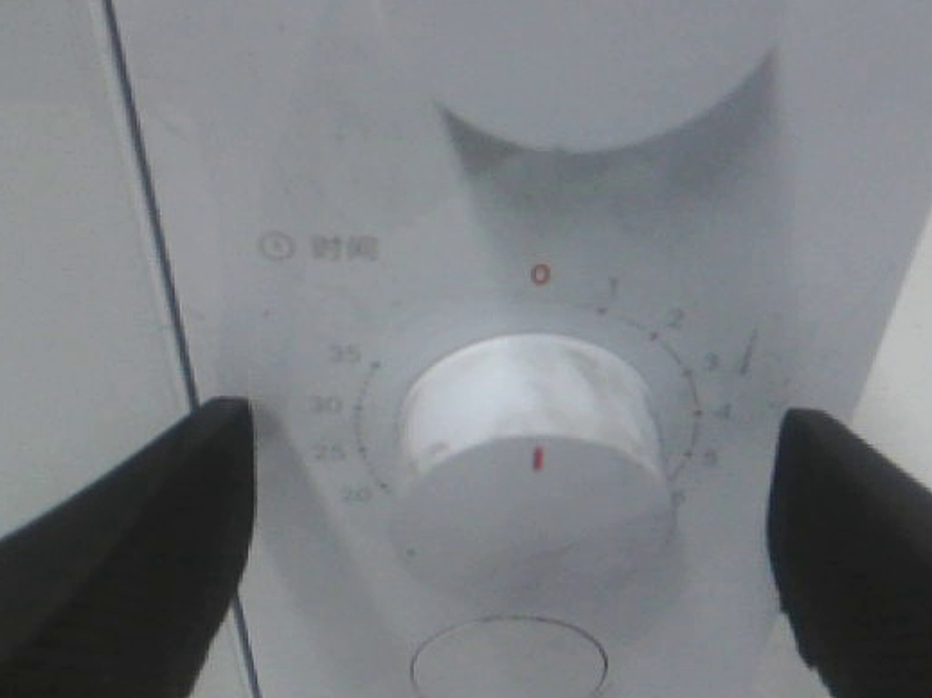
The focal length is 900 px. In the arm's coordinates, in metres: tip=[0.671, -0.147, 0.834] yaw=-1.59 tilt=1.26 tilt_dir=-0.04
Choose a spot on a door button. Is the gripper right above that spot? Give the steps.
Door button: at (508, 668)
Where the gripper would land: (523, 467)
Error right in the image ≈ 0.002 m
Error up in the image ≈ 0.002 m
Image right, in the arm's axes = (cos(yaw), sin(yaw)) = (cos(-1.59), sin(-1.59)) = (-0.019, -1.000)
Image up, in the arm's axes = (-sin(yaw), cos(yaw)) = (1.000, -0.019)
Move = error right × image right + error up × image up = 0.002 × (-0.019, -1.000) + 0.002 × (1.000, -0.019) = (0.002, -0.002) m
Target = tip + move = (0.671, -0.147) + (0.002, -0.002) = (0.673, -0.149) m
Distance to move = √(0.002² + (-0.002)²) = 0.003 m
Lined up (within 0.02 m)? 0.003 < 0.02, so yes
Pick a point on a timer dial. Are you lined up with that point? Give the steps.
Timer dial: at (522, 456)
Where the gripper would land: (523, 467)
Error right in the image ≈ -0.001 m
Error up in the image ≈ -0.007 m
Image right, in the arm's axes = (cos(yaw), sin(yaw)) = (cos(-1.59), sin(-1.59)) = (-0.019, -1.000)
Image up, in the arm's axes = (-sin(yaw), cos(yaw)) = (1.000, -0.019)
Move = error right × image right + error up × image up = -0.001 × (-0.019, -1.000) + (-0.007) × (1.000, -0.019) = (-0.007, 0.001) m
Target = tip + move = (0.671, -0.147) + (-0.007, 0.001) = (0.664, -0.146) m
Distance to move = √((-0.007)² + 0.001²) = 0.007 m
Lined up (within 0.02 m)? 0.007 < 0.02, so yes
